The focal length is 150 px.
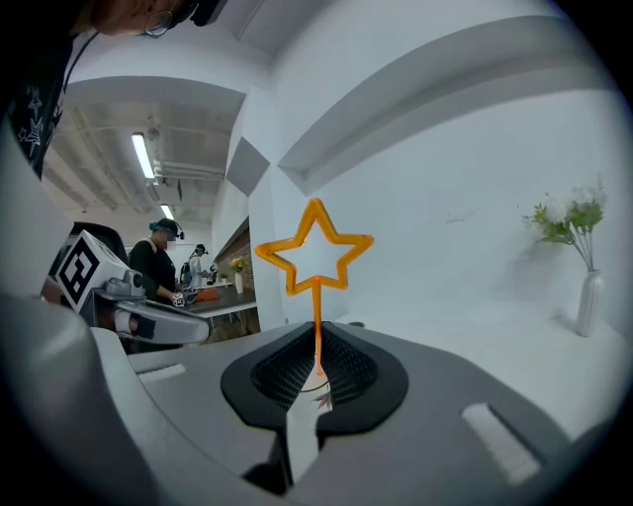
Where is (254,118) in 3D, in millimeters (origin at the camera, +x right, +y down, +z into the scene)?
(-341, -715, 610)

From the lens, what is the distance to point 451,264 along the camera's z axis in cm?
31.4

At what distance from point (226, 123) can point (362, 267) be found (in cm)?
262.5

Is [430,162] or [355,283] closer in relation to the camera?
[430,162]

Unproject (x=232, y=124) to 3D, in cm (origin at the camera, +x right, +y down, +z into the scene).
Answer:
(-124.5, -185.6, 161.2)

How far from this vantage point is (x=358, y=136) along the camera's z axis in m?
0.488

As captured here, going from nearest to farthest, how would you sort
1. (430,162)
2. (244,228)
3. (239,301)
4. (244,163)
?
1. (430,162)
2. (244,163)
3. (239,301)
4. (244,228)

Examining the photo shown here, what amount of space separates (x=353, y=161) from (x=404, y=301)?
0.534 m

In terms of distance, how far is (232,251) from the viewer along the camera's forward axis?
224.1 cm

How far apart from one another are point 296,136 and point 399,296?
0.712 meters

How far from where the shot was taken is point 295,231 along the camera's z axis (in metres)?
0.682

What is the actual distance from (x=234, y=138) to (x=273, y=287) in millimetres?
889

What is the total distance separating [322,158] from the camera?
641 mm

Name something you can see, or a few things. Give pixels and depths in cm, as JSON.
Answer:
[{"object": "star", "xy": [314, 247], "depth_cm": 72.0}]

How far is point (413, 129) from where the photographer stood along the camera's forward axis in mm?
339

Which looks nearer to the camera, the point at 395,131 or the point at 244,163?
the point at 395,131

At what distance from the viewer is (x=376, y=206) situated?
47.3 centimetres

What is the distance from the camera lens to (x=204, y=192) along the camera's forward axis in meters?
3.010
